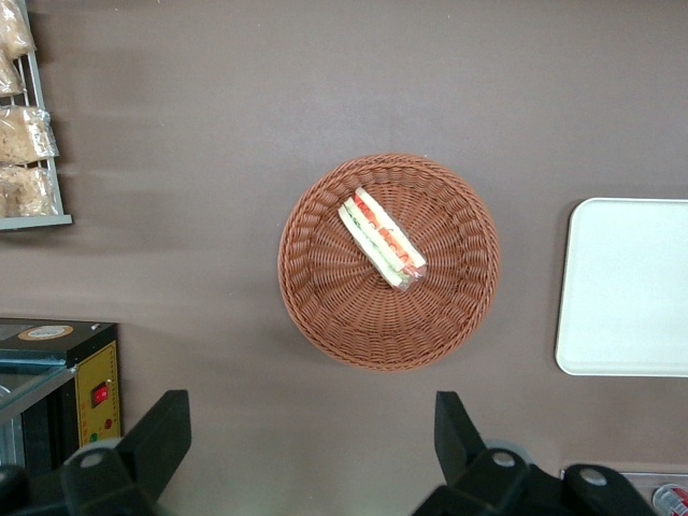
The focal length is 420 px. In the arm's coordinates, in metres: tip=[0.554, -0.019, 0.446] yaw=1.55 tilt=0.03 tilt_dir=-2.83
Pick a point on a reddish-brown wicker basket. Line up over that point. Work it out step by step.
Reddish-brown wicker basket: at (369, 325)
Where the gripper would land: (340, 259)
Error right in the image: about 0.041 m
Error up in the image: about -0.098 m
Image right, in the arm's axes = (cos(yaw), sin(yaw)) = (cos(1.55), sin(1.55)) = (0.021, 1.000)
Image up, in the arm's axes = (-sin(yaw), cos(yaw)) = (-1.000, 0.021)
Move = error right * image right + error up * image up = 0.041 * (0.021, 1.000) + (-0.098) * (-1.000, 0.021) = (0.099, 0.039) m
Target = tip + move = (0.554, -0.019) + (0.099, 0.039) = (0.653, 0.020) m
Distance to move = sqrt(0.099^2 + 0.039^2) = 0.106 m
Lined up before moving (within 0.02 m)? 0.106 >= 0.02, so no
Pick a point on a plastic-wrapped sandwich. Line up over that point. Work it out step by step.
Plastic-wrapped sandwich: at (381, 239)
Where the gripper would land: (340, 259)
Error right in the image: about 0.052 m
Error up in the image: about 0.034 m
Image right, in the arm's axes = (cos(yaw), sin(yaw)) = (cos(1.55), sin(1.55)) = (0.021, 1.000)
Image up, in the arm's axes = (-sin(yaw), cos(yaw)) = (-1.000, 0.021)
Move = error right * image right + error up * image up = 0.052 * (0.021, 1.000) + 0.034 * (-1.000, 0.021) = (-0.033, 0.053) m
Target = tip + move = (0.554, -0.019) + (-0.033, 0.053) = (0.521, 0.034) m
Distance to move = sqrt((-0.033)^2 + 0.053^2) = 0.062 m
Lined up before moving (within 0.02 m)? 0.062 >= 0.02, so no
